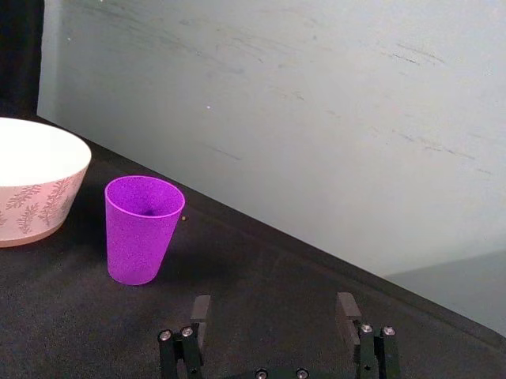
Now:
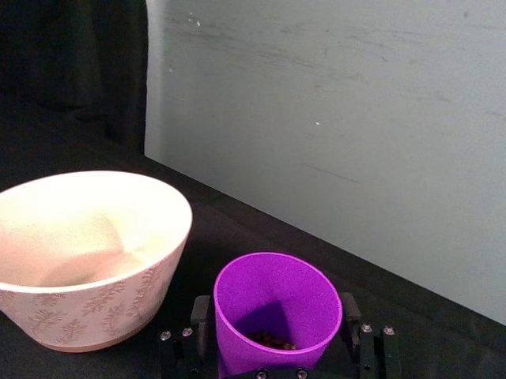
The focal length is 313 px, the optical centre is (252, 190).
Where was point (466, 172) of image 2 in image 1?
[314, 154]
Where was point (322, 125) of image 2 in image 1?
[212, 109]
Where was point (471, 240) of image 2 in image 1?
[316, 206]
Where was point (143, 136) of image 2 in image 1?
[35, 103]
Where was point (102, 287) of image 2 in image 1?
[24, 186]
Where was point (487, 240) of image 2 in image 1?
[326, 206]
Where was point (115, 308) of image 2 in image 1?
[31, 207]
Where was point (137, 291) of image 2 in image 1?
[48, 197]
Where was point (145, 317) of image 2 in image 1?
[52, 224]
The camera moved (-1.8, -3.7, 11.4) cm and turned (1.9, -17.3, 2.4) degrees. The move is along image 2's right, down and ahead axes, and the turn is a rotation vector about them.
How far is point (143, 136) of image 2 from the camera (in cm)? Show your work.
In image 1: (35, 103)
Lens distortion: small
Corrected for the turn = (35, 103) rotated by (-1.9, 17.3, -2.4) degrees = (152, 131)
Parallax in x = 152 − 143 = 9 px, too small to triangulate
Depth ≈ 83.7 cm
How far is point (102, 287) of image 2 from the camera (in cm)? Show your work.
In image 1: (24, 186)
Lens distortion: small
Corrected for the turn = (24, 186) rotated by (-1.9, 17.3, -2.4) degrees = (146, 203)
Parallax in y = 203 − 287 = -84 px
Pixels from centre = 203 − 190 = 13 px
Depth = (focal length × move down − pixels from centre × move ahead) / parallax = (313 × (-3.7) − 13 × 11.4) / (-84) = (-1158.1 − 148.2) / (-84) = -1306.3 / (-84) = 15.6 cm
